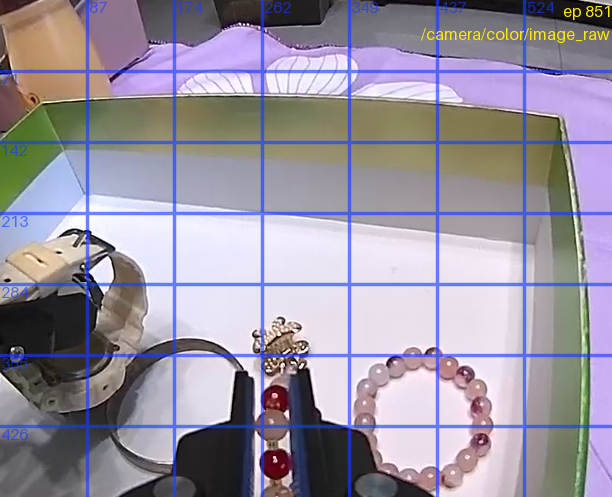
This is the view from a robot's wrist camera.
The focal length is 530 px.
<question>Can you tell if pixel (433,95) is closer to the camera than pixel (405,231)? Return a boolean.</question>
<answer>false</answer>
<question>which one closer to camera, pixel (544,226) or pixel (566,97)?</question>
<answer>pixel (544,226)</answer>
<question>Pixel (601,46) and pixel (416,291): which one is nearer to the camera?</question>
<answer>pixel (416,291)</answer>
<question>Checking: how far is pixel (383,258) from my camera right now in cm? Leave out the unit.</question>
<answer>24.6</answer>
